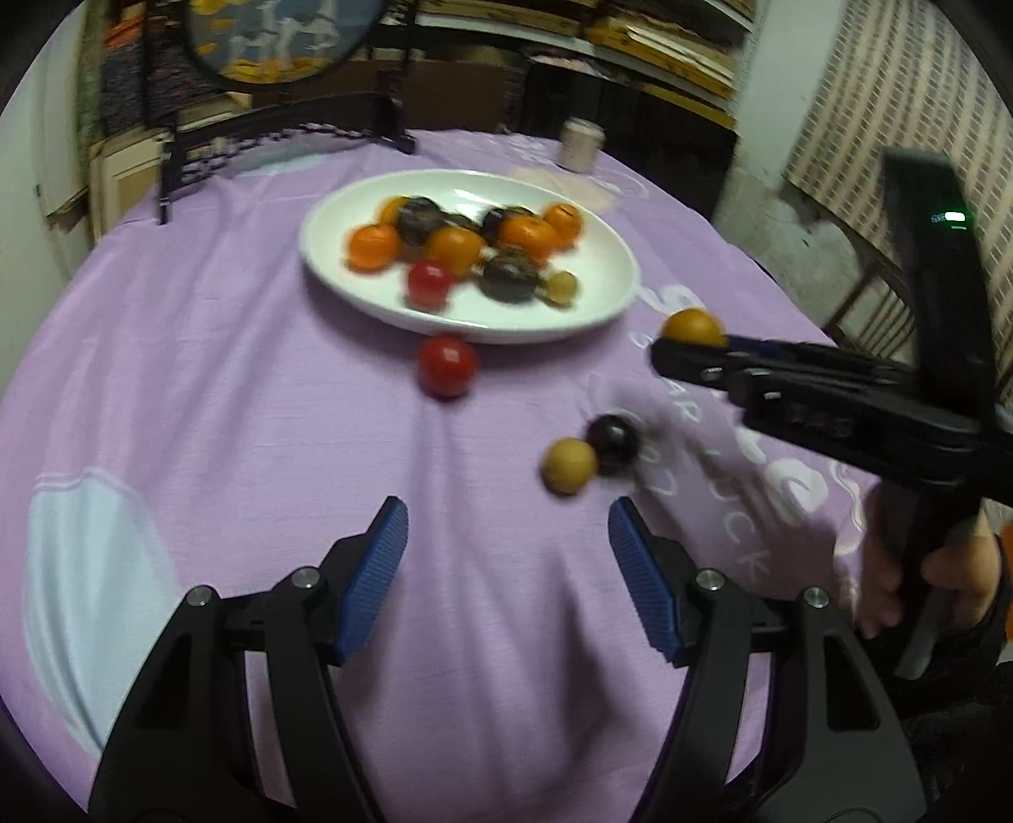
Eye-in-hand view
Query: What's the length of the vector from the pale jar at (580, 144) to the red fruit at (447, 366)?
Result: Close to 0.531 m.
Query: What width must the gripper clear to close on the red fruit at (447, 366)?
Result: roughly 0.030 m
Query: What depth does the camera see the dark fruit at (613, 440) at?
Result: About 0.181 m.
Query: camera to the tan fruit at (568, 466) distance pls
Result: I'd estimate 0.167 m.
